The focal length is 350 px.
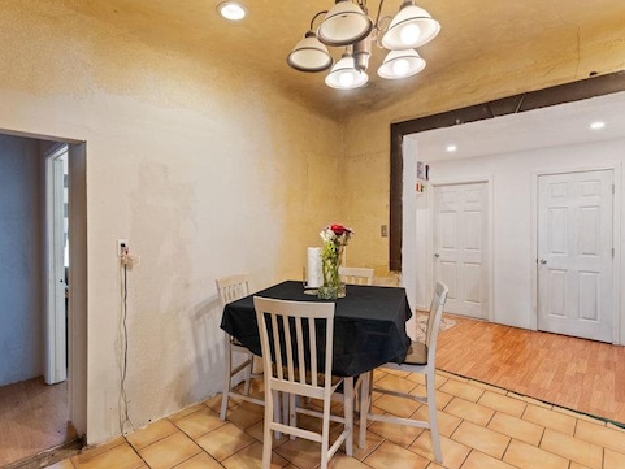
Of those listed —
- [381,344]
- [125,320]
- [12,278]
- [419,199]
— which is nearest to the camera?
[381,344]

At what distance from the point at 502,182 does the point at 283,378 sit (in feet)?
13.5

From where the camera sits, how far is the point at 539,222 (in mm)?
4518

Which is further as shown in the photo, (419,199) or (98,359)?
(419,199)

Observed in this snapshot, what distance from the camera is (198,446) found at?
6.84ft

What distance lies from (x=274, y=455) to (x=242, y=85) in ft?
8.57

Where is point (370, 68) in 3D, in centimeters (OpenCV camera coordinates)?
(46, -134, 288)

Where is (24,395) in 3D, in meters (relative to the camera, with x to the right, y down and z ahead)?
(-2.24, 1.24, 2.63)

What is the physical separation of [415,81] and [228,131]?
65.2 inches

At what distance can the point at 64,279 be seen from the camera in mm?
2836

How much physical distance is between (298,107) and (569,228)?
3.50 meters

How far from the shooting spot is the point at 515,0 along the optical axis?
2063 mm

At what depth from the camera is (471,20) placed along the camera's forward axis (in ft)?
7.38

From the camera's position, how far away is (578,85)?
2.44 m

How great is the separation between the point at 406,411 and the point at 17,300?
3.20 meters

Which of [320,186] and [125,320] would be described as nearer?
[125,320]

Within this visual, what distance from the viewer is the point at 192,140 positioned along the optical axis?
2497mm

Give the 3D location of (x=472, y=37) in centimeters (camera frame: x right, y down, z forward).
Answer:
(107, -133, 244)

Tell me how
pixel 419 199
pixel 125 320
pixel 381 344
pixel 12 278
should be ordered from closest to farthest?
1. pixel 381 344
2. pixel 125 320
3. pixel 12 278
4. pixel 419 199

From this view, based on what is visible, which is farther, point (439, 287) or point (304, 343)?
point (439, 287)

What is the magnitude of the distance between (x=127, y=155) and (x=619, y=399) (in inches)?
152

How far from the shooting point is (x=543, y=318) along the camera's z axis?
4.52m

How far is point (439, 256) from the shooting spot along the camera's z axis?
5.34 metres
